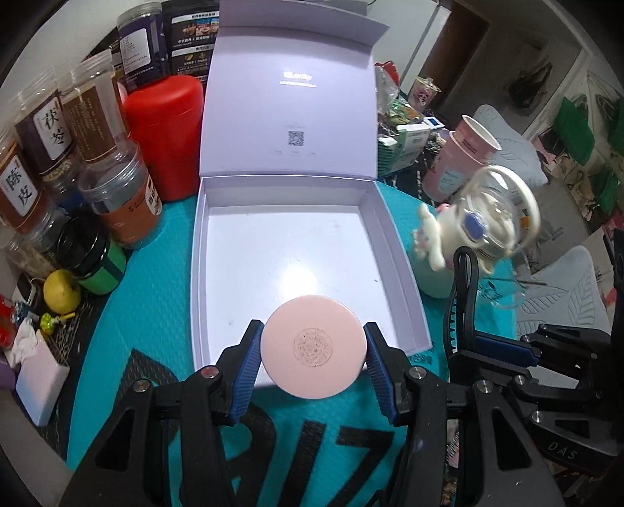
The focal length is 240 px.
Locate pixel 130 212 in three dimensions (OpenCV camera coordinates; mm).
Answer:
(-193, -55, 199)

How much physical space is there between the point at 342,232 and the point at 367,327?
0.220 meters

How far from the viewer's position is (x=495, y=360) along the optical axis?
0.097 m

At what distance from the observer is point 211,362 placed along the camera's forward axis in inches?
8.27

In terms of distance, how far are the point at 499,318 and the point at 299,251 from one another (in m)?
0.376

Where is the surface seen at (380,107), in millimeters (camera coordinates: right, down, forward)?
(134, -303, 377)

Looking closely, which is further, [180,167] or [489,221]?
[180,167]

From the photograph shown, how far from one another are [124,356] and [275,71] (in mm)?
376

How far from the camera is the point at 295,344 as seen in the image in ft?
0.339

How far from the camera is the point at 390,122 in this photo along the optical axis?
47.2cm

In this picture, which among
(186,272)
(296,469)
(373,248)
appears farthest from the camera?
(373,248)

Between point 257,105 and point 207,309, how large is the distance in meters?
0.239

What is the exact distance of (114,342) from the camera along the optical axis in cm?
19.0

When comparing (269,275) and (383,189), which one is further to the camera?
(383,189)

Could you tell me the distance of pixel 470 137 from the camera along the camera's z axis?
0.281 meters

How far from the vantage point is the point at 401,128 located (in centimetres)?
31.6

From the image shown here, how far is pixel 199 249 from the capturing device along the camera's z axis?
225 millimetres

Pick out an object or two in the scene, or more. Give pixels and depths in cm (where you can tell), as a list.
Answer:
- lemon (61, 291)
- red canister (166, 133): 19.5 cm
- open white box (218, 218): 28.3 cm
- round pink compact (313, 347): 10.2 cm
